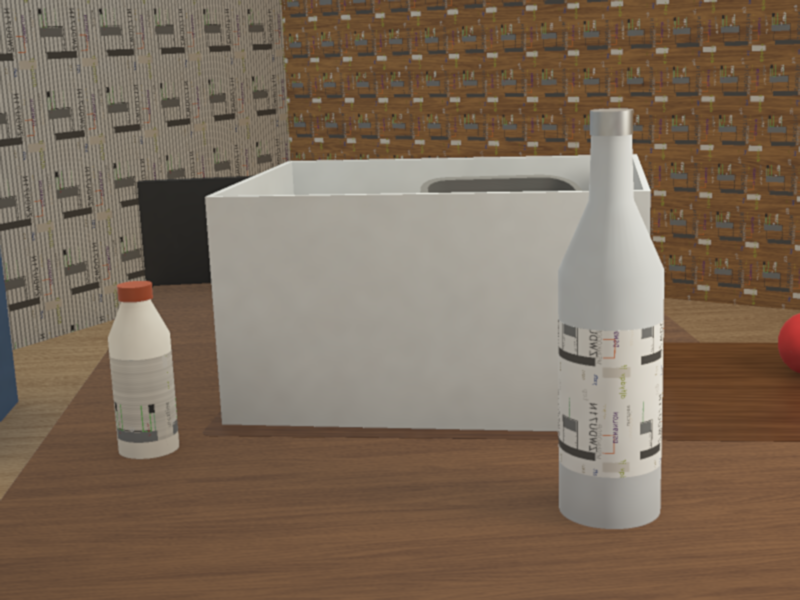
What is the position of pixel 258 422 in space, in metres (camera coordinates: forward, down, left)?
(1.085, 0.117, 0.135)

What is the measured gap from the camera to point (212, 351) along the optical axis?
4.442 feet

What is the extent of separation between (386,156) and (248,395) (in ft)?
13.077

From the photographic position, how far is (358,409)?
1.065 m

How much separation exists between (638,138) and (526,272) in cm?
350.8

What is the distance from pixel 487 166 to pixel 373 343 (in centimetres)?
33.2

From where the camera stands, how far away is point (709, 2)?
4121 mm

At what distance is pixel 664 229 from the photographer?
4391 mm

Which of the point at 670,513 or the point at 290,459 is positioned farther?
the point at 290,459

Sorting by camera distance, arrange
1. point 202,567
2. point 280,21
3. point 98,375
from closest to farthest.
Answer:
point 202,567 < point 98,375 < point 280,21

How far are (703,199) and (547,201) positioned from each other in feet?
11.349

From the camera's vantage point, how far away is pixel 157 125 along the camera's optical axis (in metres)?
4.534

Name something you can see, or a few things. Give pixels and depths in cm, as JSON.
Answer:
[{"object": "bottle", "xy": [142, 376], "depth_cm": 99.2}]

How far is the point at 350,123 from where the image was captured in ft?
16.612

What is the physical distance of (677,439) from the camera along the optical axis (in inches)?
39.62

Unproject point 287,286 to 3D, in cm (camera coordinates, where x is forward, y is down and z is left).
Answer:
(104.9, -1.2, 10.4)

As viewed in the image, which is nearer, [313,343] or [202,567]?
[202,567]

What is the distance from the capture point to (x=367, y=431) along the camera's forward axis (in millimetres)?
1056
